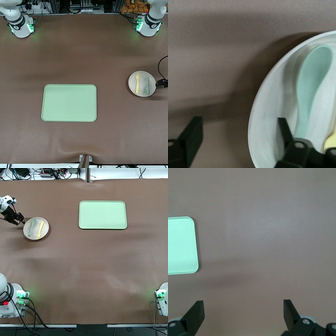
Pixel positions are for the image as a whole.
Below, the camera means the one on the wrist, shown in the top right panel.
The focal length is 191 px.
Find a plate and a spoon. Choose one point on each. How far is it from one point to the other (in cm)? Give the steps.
Plate: at (264, 137), depth ≈ 21.3 cm
Spoon: at (311, 83), depth ≈ 20.6 cm
Gap across the image ≈ 7.9 cm
Depth gap = 21.3 - 20.6 = 0.7 cm
Total distance = √(gap across the image² + depth gap²) = √(7.9² + 0.7²) = 7.9 cm
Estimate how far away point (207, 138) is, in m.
0.20
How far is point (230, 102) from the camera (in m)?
0.20
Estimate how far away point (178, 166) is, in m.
0.09
